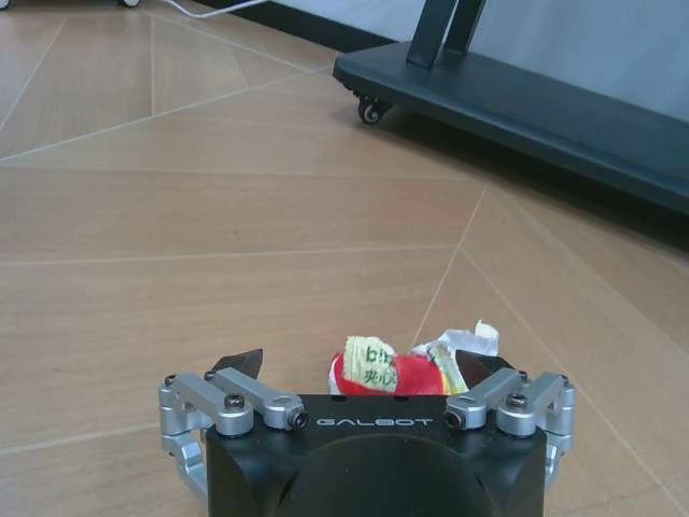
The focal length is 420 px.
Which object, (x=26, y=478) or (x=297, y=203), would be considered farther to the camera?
(x=297, y=203)

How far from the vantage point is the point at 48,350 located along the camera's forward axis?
24.3cm

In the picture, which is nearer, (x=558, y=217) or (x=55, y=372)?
(x=55, y=372)

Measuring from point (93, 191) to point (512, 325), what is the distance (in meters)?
0.38

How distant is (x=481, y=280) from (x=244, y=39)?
31.44 inches

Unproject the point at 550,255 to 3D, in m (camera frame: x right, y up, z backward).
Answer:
(0.229, 0.007, -0.454)

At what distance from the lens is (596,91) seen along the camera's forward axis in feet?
2.73

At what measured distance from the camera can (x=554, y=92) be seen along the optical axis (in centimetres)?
72.8

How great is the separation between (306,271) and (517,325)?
0.594 feet

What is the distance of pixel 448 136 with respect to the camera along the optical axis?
0.69 m

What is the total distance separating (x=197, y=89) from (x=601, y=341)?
0.60m

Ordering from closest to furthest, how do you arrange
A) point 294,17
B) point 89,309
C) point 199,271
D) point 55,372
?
point 55,372 < point 89,309 < point 199,271 < point 294,17

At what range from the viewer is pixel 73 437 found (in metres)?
0.21

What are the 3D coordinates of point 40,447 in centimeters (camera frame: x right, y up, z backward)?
(-14.5, -9.0, -20.3)

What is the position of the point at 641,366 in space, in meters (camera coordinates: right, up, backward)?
(0.247, -0.085, -0.343)

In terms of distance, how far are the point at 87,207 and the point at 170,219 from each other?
6.8 cm

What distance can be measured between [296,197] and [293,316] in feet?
0.56

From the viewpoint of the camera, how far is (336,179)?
1.604ft

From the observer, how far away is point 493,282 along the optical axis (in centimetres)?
39.2

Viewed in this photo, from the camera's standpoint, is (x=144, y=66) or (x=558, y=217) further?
(x=144, y=66)

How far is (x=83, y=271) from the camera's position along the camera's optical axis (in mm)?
296

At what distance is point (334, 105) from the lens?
27.47 inches

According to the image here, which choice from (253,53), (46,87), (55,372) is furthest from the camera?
(253,53)
